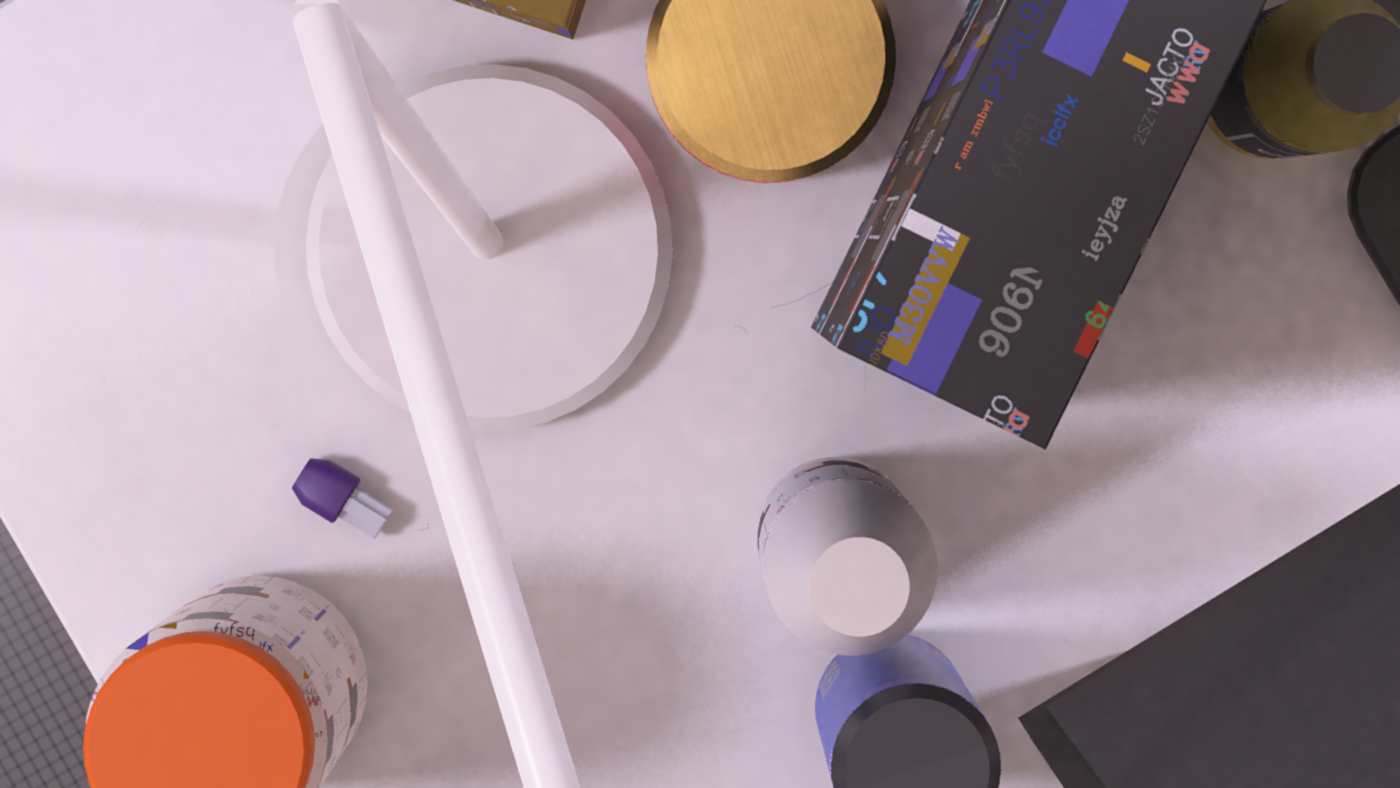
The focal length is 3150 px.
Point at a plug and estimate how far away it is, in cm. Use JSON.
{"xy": [339, 496], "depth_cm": 109.1}
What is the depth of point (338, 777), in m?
1.11
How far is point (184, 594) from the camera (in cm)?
110.7
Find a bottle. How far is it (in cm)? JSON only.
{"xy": [1312, 80], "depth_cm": 95.3}
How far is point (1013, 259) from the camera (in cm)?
89.8
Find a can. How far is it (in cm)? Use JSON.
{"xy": [903, 722], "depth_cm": 97.5}
